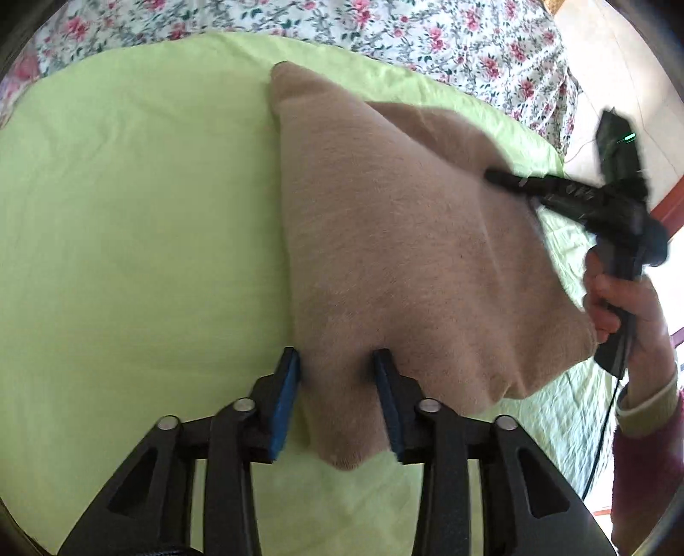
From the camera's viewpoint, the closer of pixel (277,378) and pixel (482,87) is pixel (277,378).
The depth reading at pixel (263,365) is 0.128m.
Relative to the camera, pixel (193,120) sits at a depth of 0.166m.
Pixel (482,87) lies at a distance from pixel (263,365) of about 0.582m.
